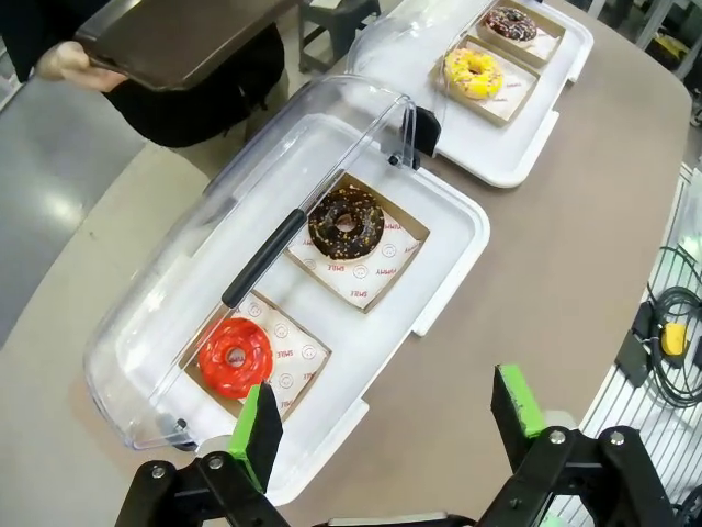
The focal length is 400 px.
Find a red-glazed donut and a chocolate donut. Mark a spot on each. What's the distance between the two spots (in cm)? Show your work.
Red-glazed donut: at (235, 359), depth ~ 44.4 cm
Chocolate donut: at (347, 224), depth ~ 48.4 cm
Offset in the image plane ~ 20.7 cm
Depth offset = 48.4 - 44.4 = 4.0 cm
Straight-line distance = sqrt(offset in the image plane**2 + depth offset**2) = sqrt(20.7**2 + 4.0**2) = 21.1 cm
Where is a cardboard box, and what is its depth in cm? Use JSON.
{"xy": [538, 54], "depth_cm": 56.1}
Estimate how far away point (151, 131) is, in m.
0.701
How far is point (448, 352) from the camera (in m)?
0.463
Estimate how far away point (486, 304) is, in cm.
47.5
